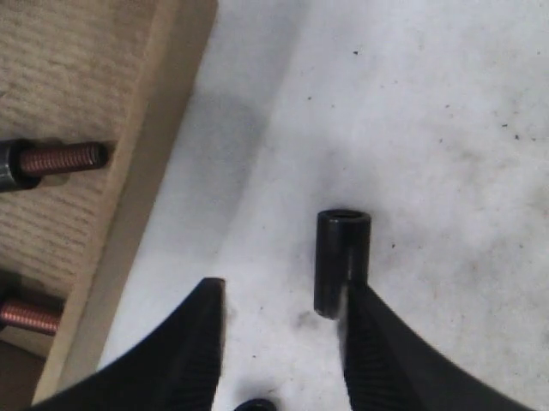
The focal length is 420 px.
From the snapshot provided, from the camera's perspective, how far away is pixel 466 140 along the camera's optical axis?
0.139 meters

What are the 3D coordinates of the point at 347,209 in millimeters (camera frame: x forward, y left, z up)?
(146, -25, -8)

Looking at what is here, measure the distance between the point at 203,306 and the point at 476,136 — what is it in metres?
0.102

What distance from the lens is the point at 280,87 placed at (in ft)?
0.464

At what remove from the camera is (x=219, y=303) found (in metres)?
0.102

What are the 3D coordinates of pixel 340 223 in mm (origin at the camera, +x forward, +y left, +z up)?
(133, -20, -12)

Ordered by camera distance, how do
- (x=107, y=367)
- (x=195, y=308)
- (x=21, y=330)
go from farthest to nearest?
(x=21, y=330) > (x=195, y=308) > (x=107, y=367)

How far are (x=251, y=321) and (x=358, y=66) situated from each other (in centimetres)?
9.8

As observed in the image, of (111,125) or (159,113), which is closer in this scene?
(159,113)

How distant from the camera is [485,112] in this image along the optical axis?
0.137 meters

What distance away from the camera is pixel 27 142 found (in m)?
0.146

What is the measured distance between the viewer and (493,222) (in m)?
0.143

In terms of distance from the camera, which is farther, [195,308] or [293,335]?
[293,335]

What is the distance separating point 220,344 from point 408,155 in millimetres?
84

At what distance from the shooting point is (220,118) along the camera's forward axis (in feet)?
0.475

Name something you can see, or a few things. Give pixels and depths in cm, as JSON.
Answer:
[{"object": "sleeve", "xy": [343, 252], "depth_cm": 13.4}, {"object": "cardboard box", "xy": [141, 197], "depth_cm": 13.2}]

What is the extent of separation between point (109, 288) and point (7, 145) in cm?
5.6

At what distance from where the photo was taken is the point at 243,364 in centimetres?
16.0
